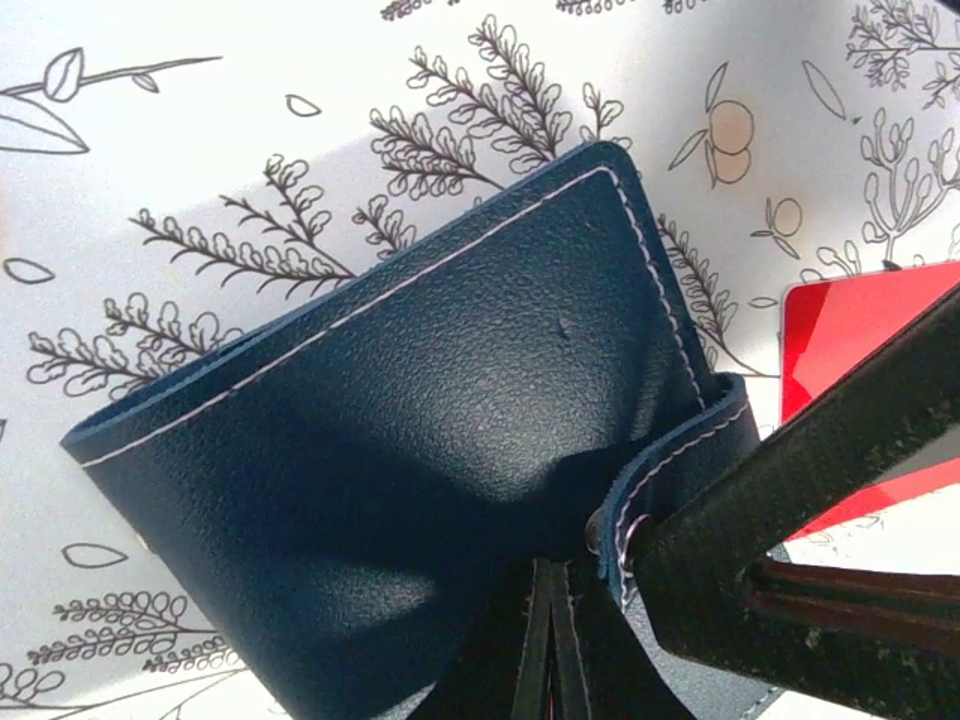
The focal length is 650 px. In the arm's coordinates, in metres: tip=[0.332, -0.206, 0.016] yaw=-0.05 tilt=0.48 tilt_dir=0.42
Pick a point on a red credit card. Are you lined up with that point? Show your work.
Red credit card: at (845, 314)
Spot straight below the gripper: (513, 544)
Offset right in the picture ≈ 0.071 m
Offset up in the picture ≈ 0.034 m
Picture right, in the arm's axes = (cos(yaw), sin(yaw)) = (cos(-0.05), sin(-0.05)) = (0.999, -0.050)
Picture up, in the arm's axes = (-sin(yaw), cos(yaw)) = (0.050, 0.999)
Move = offset right × picture right + offset up × picture up = 0.071 × (0.999, -0.050) + 0.034 × (0.050, 0.999) = (0.073, 0.030) m
Goal = tip + move = (0.332, -0.206) + (0.073, 0.030) = (0.405, -0.176) m
Distance to move = √(0.073² + 0.030²) = 0.079 m
Lined up (within 0.02 m)? 0.079 ≥ 0.02, so no
